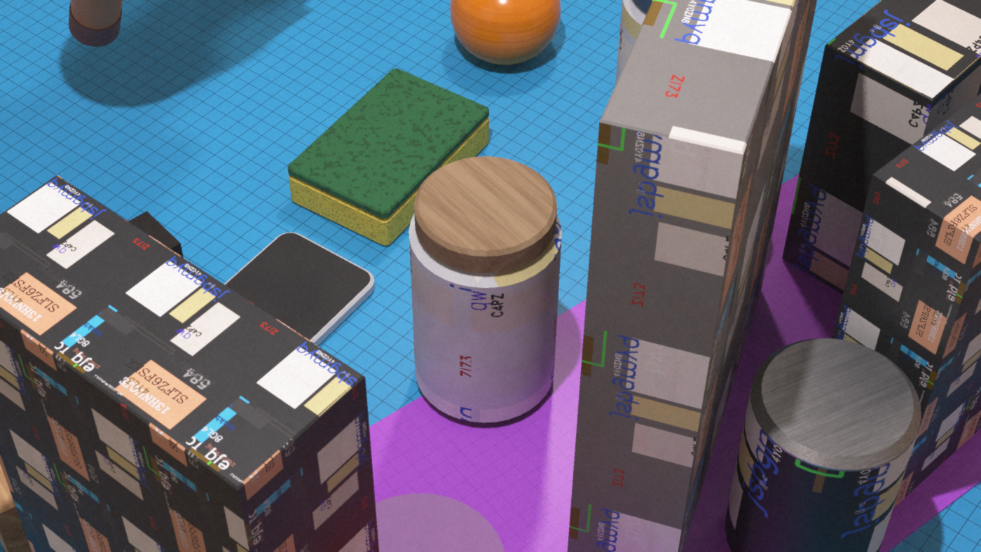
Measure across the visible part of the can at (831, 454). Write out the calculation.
True size ~ 7.2 cm
Edges: (741, 436), (905, 469)
Apparent size = sqrt((905 - 741)**2 + (469 - 436)**2) = 167 px
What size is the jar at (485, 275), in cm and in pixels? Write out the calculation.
True size ~ 13.9 cm
Edges: (485, 156), (485, 422)
Apparent size = 422 - 156 = 266 px
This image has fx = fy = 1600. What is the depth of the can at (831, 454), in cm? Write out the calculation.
Distance from the camera = focal length * true size / apparent size = 1600 * 7.2 / 167 = 69.0 cm
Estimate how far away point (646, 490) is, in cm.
71.0
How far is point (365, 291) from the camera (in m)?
0.88
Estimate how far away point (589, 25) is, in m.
1.05
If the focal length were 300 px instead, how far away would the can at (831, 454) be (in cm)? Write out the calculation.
Distance from the camera = focal length * true size / apparent size = 300 * 7.2 / 167 = 12.9 cm
